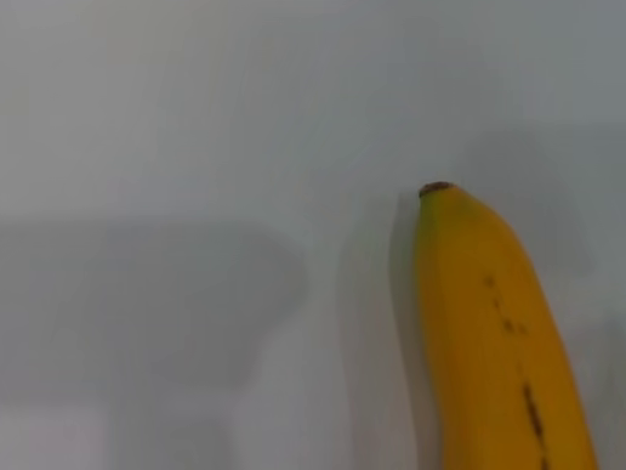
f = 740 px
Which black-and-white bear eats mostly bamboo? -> The giant panda
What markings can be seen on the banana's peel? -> The peel has a few dark brown spots and streaks running along it.
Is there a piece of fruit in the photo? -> Yes, there is.
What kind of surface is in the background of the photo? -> It is a plain, smooth, whitish-grey surface with soft shadows on it.
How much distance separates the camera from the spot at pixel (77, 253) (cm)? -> 21.2 cm
